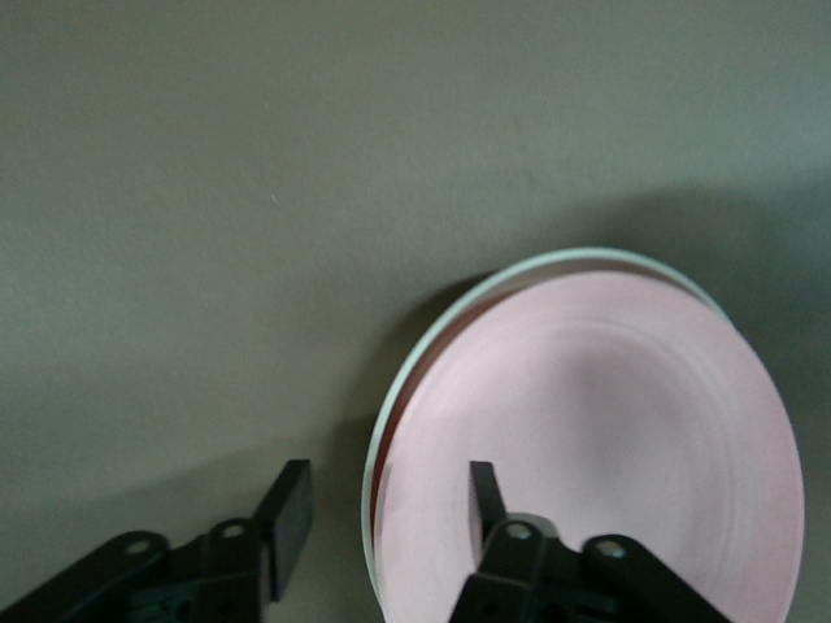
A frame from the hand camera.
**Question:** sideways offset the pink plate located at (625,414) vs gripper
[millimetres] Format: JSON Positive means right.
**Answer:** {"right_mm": 96}

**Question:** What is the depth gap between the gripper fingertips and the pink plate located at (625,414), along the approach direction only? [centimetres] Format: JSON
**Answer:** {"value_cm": 4.8}

